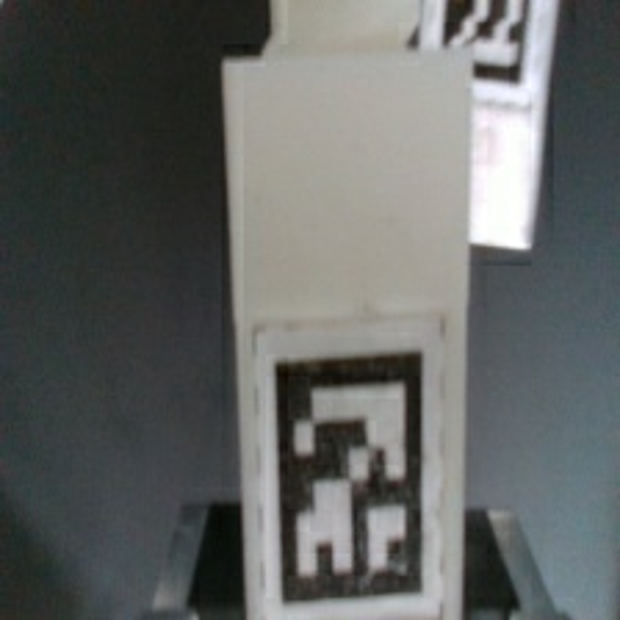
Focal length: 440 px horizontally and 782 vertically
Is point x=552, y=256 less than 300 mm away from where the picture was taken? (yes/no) Yes.
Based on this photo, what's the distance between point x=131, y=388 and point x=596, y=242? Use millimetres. roughly 144 mm
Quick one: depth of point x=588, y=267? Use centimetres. Estimated at 13.2 cm.
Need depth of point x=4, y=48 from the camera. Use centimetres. Approximately 12.5 cm.
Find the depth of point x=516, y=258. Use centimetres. It's about 13.2 cm away.
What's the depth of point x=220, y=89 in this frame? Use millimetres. About 127 mm from the camera.
